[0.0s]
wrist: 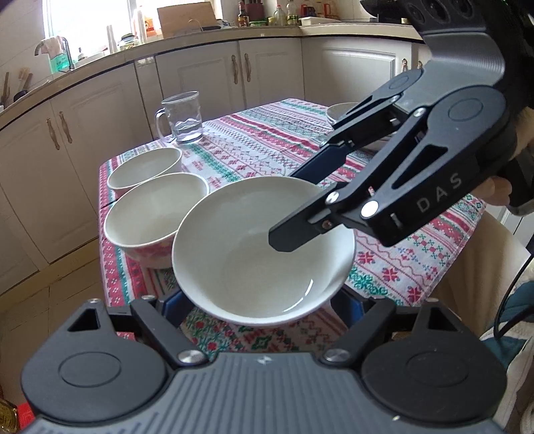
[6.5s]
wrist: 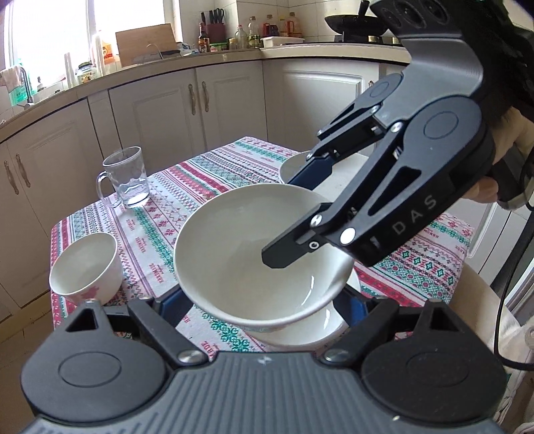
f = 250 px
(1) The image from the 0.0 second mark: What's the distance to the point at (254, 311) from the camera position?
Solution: 146 millimetres.
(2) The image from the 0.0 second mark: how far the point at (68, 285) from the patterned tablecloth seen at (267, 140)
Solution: 1172 millimetres.
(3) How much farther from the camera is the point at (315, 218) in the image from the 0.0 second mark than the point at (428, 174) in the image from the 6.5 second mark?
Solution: 46 millimetres.
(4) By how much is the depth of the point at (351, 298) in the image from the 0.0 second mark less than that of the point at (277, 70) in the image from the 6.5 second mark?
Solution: 927 millimetres.
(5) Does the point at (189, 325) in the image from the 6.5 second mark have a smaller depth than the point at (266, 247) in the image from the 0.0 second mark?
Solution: No.
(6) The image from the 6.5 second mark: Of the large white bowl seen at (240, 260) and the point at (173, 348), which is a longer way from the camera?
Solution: The large white bowl seen at (240, 260).
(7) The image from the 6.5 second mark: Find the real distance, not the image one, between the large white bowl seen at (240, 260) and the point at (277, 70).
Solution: 1161 millimetres.
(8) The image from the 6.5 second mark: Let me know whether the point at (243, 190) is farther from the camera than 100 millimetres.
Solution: Yes.
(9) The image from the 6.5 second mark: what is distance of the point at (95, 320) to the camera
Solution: 71 millimetres.
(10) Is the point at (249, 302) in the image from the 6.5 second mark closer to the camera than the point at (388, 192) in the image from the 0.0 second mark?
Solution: No.
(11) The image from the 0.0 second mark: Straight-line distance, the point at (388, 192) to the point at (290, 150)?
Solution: 331 millimetres.
